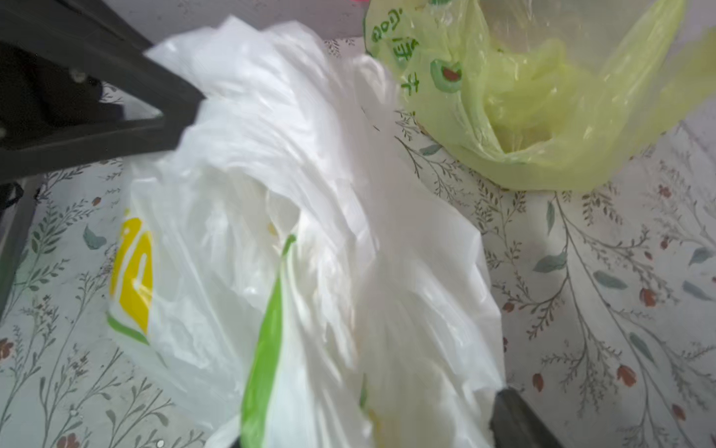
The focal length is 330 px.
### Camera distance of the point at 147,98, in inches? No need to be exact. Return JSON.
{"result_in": 4}

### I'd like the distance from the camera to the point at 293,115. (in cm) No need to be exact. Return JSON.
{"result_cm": 10}

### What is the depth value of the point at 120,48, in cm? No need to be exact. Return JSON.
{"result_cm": 10}

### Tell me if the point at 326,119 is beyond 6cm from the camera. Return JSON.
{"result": true}

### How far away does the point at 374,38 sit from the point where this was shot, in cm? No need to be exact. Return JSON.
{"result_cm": 30}

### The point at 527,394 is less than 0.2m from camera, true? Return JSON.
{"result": false}

